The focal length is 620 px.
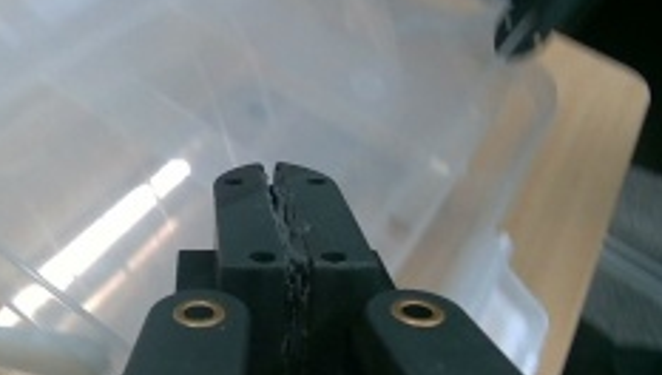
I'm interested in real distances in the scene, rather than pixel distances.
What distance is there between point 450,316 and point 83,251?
27.5cm

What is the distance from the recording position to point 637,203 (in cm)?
151.2

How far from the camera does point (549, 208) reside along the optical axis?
1.448 ft

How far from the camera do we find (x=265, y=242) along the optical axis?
9.2 centimetres

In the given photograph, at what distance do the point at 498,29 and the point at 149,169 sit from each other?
0.693 feet

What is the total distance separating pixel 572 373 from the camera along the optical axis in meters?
0.41

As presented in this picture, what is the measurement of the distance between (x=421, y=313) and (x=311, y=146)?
13.38 inches

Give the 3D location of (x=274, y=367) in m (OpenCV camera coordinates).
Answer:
(-0.008, 0.025, 0.083)

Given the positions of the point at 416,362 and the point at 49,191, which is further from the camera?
the point at 49,191

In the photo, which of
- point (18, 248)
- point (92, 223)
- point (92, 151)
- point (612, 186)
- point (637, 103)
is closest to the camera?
point (18, 248)

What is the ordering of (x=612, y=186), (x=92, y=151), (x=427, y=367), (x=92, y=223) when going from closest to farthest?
(x=427, y=367) → (x=92, y=223) → (x=92, y=151) → (x=612, y=186)

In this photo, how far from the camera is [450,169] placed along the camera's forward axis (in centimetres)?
43.9

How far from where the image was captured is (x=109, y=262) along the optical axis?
0.31 m

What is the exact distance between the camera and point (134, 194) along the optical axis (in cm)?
34.6

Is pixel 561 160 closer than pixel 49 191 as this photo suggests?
No

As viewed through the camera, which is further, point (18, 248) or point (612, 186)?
point (612, 186)

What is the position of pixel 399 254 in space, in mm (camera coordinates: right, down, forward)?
(39, 40, 374)

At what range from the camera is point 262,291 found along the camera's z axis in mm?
84

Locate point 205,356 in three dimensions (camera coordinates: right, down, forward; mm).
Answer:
(-14, 19, 66)

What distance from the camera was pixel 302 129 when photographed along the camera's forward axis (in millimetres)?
425

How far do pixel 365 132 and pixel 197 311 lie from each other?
372 millimetres

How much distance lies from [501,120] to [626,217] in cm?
110.8

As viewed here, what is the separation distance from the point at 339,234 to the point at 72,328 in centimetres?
23.2
